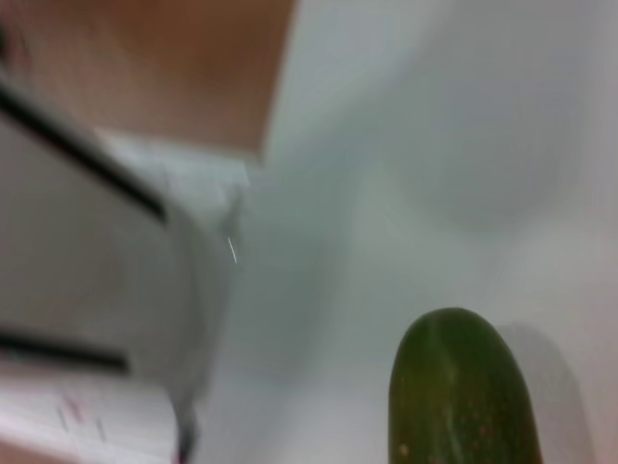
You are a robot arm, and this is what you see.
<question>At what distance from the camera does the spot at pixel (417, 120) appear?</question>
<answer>Along the camera's viewing axis, the spot at pixel (417, 120) is 27.9 cm out.</answer>
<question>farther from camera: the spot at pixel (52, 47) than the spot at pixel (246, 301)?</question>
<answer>yes</answer>
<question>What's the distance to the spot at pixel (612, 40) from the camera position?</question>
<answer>The image puts the spot at pixel (612, 40) at a depth of 26.7 cm.</answer>
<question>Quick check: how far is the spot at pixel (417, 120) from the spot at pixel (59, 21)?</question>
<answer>The spot at pixel (59, 21) lies at a distance from the spot at pixel (417, 120) of about 123.4 cm.</answer>
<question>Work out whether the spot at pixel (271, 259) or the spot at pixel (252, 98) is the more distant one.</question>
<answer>Ranking the spot at pixel (271, 259) and the spot at pixel (252, 98) by depth, the farther comes out as the spot at pixel (252, 98).</answer>
